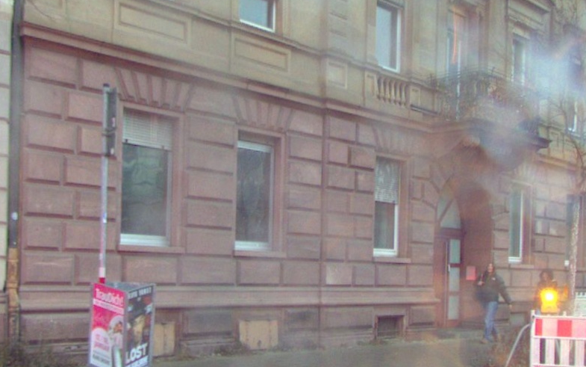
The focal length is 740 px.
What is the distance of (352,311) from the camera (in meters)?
14.0

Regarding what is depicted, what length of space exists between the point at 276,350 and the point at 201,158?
3.29 metres

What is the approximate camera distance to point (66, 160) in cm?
986

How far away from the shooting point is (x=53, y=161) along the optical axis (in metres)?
9.69

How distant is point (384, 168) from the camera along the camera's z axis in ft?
50.5

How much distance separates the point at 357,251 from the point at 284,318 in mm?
2236

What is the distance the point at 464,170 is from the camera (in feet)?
58.1

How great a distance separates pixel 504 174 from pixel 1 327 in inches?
509

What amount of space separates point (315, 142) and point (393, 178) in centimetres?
262

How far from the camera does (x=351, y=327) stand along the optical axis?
1401cm

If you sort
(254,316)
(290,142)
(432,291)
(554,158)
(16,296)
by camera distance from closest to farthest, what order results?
(16,296) < (254,316) < (290,142) < (432,291) < (554,158)

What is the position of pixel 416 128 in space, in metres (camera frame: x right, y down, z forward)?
(2.47, -1.05, 15.88)

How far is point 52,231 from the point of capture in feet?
31.5

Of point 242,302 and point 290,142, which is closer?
point 242,302

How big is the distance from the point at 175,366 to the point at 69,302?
1702 mm

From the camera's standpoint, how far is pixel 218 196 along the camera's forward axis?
11.9 m

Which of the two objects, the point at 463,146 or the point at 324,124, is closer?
the point at 324,124

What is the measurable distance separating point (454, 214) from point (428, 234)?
250 cm

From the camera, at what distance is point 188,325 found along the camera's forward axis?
1115 cm

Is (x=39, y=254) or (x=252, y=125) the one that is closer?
(x=39, y=254)

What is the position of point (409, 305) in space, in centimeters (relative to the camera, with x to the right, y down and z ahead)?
(236, 241, 1545)

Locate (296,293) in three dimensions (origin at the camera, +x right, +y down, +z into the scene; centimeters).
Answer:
(7, 186, 1308)

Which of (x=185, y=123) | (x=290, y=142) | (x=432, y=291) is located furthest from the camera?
(x=432, y=291)
